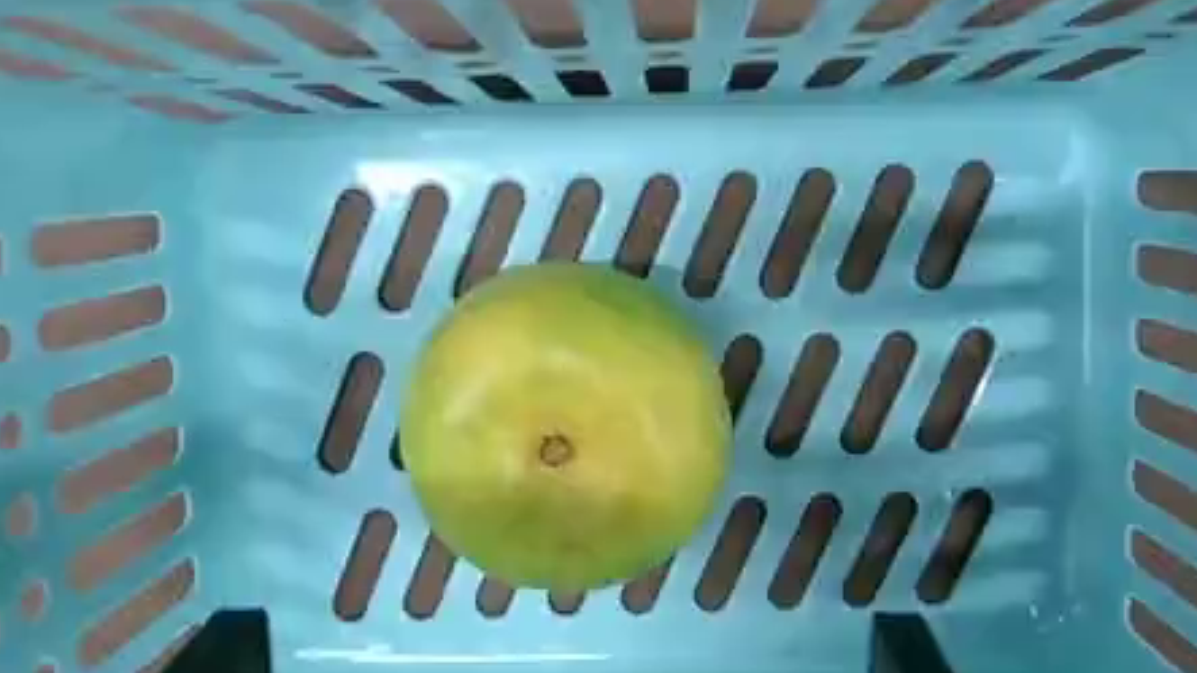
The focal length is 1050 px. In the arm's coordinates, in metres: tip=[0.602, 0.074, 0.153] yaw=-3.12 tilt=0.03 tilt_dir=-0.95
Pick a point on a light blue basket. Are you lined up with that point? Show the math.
Light blue basket: pixel (690, 17)
Where the gripper would land: (607, 474)
Gap right in the image ≈ 0.018 m
Gap up in the image ≈ 0.094 m
Image right, in the arm's axes = (cos(yaw), sin(yaw)) = (cos(-3.12), sin(-3.12)) = (-1.000, -0.022)
Image up, in the arm's axes = (-sin(yaw), cos(yaw)) = (0.022, -1.000)
Move = gap right × image right + gap up × image up = 0.018 × (-1.000, -0.022) + 0.094 × (0.022, -1.000) = (-0.016, -0.094) m
Goal = tip + move = (0.602, 0.074) + (-0.016, -0.094) = (0.586, -0.020) m
Distance to move = √((-0.016)² + (-0.094)²) = 0.095 m
Lined up (within 0.02 m)? 0.095 ≥ 0.02, so no
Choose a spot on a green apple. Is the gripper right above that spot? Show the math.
Green apple: pixel (563, 425)
Where the gripper would land: (607, 474)
Gap right in the image ≈ -0.010 m
Gap up in the image ≈ 0.011 m
Image right, in the arm's axes = (cos(yaw), sin(yaw)) = (cos(-3.12), sin(-3.12)) = (-1.000, -0.022)
Image up, in the arm's axes = (-sin(yaw), cos(yaw)) = (0.022, -1.000)
Move = gap right × image right + gap up × image up = -0.010 × (-1.000, -0.022) + 0.011 × (0.022, -1.000) = (0.010, -0.011) m
Goal = tip + move = (0.602, 0.074) + (0.010, -0.011) = (0.612, 0.063) m
Distance to move = √(0.010² + (-0.011)²) = 0.015 m
Lined up (within 0.02 m)? 0.015 < 0.02, so yes
